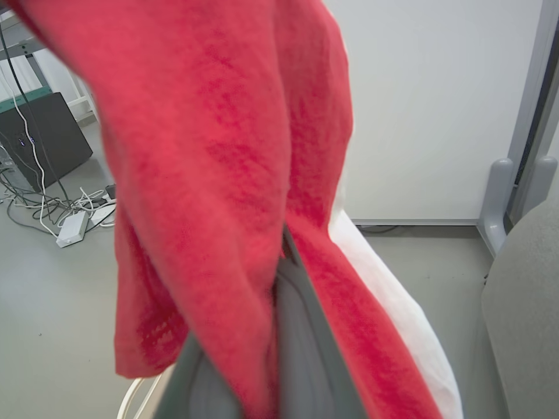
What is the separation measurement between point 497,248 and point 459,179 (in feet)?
0.57

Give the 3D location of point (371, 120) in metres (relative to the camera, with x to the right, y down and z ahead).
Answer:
(0.197, -0.194, 0.624)

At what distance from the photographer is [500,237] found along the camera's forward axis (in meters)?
0.66

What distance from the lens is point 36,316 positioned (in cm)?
79.5

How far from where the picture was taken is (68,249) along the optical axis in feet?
3.46

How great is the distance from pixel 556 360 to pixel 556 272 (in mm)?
91

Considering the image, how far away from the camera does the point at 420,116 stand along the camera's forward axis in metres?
0.60

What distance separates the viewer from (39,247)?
110.8 cm

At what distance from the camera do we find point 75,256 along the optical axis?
1013mm

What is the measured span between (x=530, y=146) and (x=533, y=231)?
33.8cm

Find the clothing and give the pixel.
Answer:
(219,174)

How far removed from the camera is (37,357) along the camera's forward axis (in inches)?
26.67

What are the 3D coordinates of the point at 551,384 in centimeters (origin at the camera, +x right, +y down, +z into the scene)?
(27.0, 17.5, 27.9)

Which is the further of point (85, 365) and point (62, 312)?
point (62, 312)

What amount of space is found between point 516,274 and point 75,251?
127.7 cm

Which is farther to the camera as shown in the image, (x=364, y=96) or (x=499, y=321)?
(x=364, y=96)

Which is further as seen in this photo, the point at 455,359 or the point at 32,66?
the point at 32,66

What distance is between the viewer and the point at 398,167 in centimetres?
67.6
